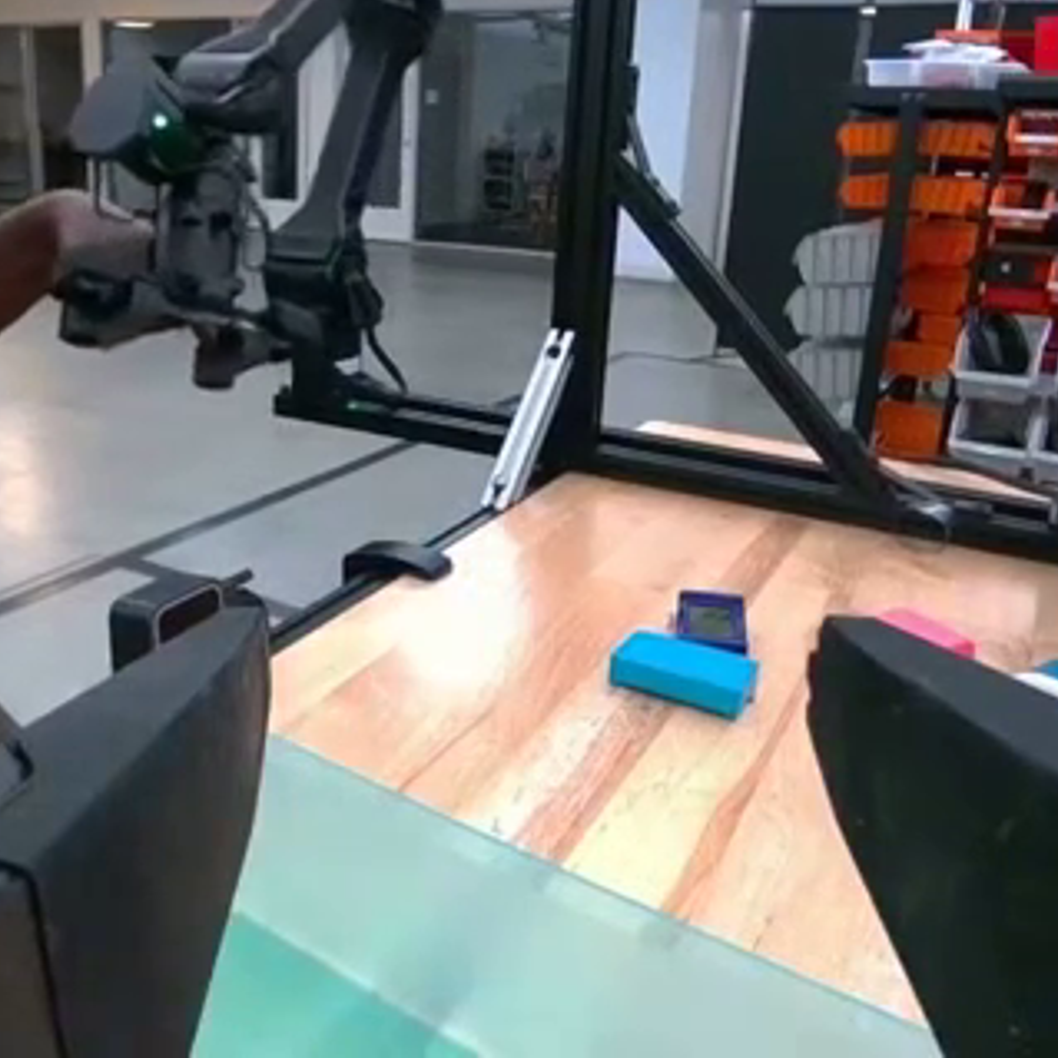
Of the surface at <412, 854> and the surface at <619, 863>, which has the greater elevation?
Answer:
surface at <412, 854>
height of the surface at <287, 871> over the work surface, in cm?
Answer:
2.6
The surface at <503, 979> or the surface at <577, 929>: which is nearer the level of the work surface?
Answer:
surface at <503, 979>
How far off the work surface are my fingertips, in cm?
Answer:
20.3
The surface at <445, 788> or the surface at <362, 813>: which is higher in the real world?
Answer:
surface at <362, 813>
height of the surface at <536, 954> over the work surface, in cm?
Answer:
4.3
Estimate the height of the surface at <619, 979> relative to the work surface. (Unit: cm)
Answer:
4.9
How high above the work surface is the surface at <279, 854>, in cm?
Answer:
3.0
